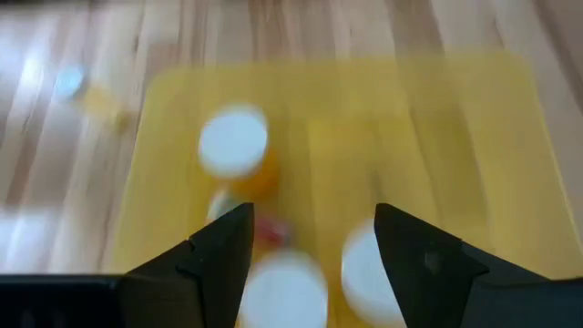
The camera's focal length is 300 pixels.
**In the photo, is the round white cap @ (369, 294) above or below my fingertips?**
Below.

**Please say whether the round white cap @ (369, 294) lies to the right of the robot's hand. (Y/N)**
Y.

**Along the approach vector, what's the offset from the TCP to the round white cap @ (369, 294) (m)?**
0.013 metres.

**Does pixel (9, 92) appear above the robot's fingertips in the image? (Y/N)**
Y.

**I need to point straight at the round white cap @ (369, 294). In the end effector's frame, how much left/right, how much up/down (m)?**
Right by 0.026 metres, down by 0.049 metres.

